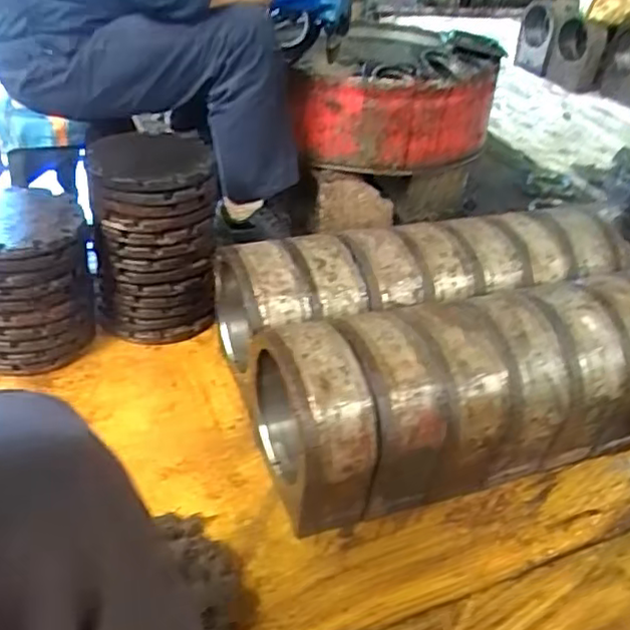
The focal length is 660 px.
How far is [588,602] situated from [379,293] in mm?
472

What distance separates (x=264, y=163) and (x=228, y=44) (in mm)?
237

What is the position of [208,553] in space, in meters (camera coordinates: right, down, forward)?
(-0.127, 0.284, 0.785)

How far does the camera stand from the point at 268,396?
0.879 meters

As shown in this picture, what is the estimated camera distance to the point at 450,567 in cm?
83.1

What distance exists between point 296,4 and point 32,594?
112.1 centimetres

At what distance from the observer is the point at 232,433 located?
100.0 centimetres

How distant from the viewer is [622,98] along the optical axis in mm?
2231

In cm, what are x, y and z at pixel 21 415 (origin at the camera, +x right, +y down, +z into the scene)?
(-13.8, 4.7, 31.0)

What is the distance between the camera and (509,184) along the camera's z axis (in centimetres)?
175.1

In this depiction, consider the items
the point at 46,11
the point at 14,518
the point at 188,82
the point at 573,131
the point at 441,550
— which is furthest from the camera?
the point at 573,131

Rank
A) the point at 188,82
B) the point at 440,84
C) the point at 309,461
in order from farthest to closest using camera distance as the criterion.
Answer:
the point at 440,84 > the point at 188,82 > the point at 309,461

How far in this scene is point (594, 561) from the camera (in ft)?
2.754

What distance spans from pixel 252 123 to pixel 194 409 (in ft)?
1.687

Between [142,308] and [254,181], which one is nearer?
[142,308]

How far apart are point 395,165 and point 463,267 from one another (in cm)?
40.5

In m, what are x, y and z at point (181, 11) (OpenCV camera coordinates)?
(-0.210, -0.477, 1.036)

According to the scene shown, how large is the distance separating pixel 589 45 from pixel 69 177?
6.097ft

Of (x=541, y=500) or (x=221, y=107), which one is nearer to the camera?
(x=541, y=500)

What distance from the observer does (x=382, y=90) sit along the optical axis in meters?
1.230

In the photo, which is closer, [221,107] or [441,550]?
[441,550]

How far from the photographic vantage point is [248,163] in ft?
4.040

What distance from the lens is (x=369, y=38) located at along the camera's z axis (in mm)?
1556
